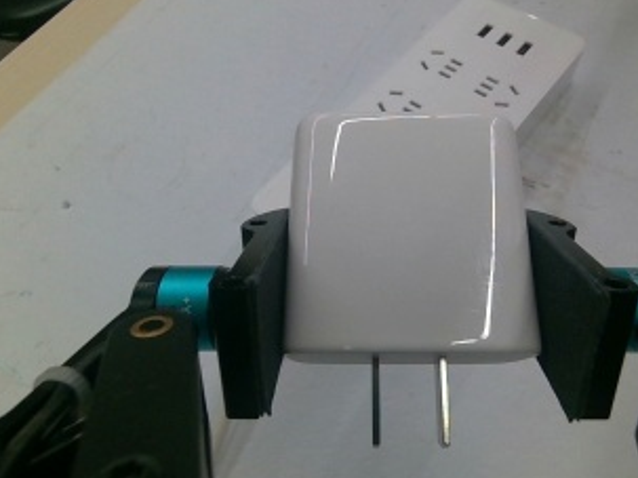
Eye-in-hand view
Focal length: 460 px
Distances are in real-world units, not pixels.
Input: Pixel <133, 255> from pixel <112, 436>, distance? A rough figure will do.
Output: roughly 24 cm
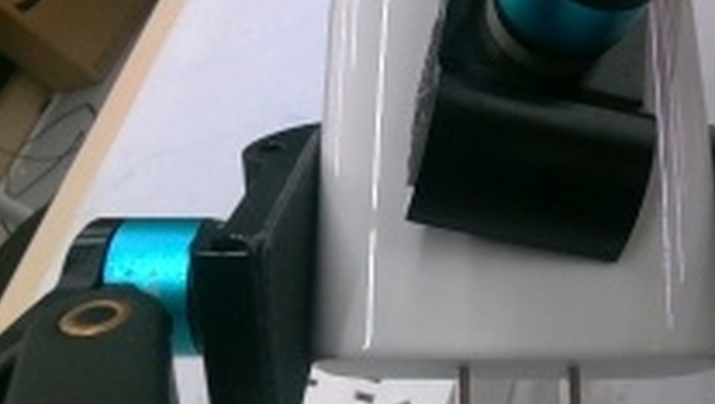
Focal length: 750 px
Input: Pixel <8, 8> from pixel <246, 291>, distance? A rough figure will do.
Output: roughly 278 cm
